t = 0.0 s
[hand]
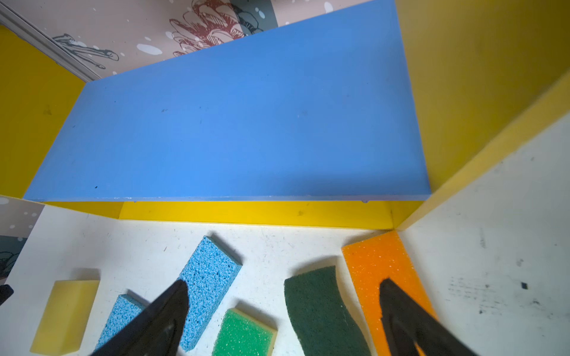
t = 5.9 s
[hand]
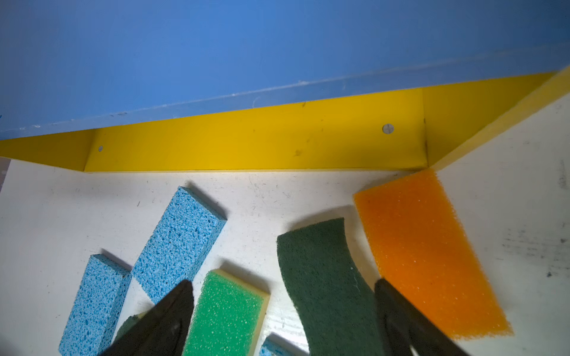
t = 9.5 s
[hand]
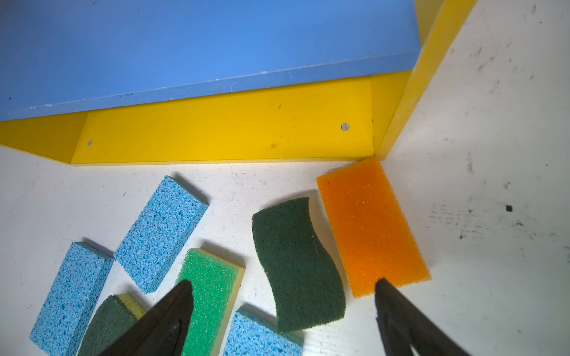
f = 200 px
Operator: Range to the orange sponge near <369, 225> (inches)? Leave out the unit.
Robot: 7.6
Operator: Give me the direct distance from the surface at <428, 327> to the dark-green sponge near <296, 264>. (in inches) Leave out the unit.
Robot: 5.5
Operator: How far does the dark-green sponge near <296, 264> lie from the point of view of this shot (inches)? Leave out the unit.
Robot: 7.7
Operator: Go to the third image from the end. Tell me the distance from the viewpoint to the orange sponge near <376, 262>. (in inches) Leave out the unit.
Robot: 9.1
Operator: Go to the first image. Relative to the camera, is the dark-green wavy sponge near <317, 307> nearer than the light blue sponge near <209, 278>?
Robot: Yes.
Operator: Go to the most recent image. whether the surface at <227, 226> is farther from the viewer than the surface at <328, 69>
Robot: Yes.
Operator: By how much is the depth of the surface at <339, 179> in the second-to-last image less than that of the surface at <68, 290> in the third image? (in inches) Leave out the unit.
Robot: 2.6
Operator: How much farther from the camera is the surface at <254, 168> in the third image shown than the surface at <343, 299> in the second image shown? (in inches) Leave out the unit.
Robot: 4.0
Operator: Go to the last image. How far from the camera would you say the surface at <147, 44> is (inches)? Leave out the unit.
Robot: 6.1
